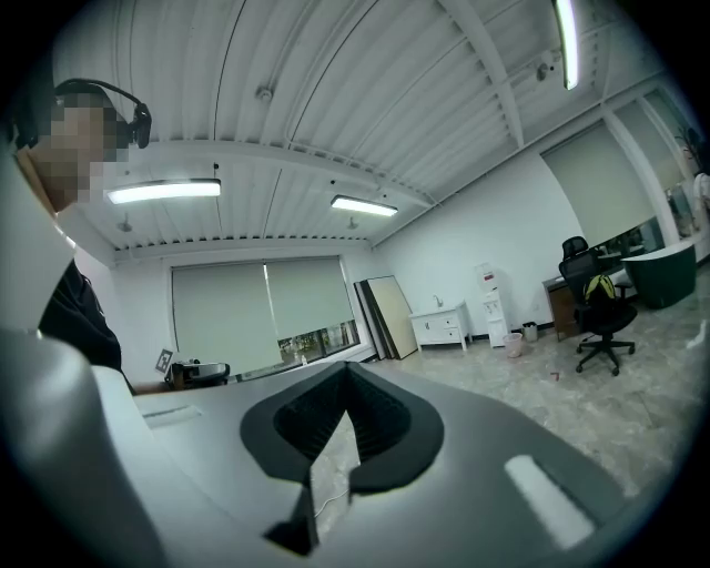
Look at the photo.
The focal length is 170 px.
point (495, 239) distance from lens (feet): 7.6
point (357, 135) range from camera (feet): 4.9
point (385, 151) camera distance (feet): 5.8
estimated depth of point (395, 243) (feet): 13.4
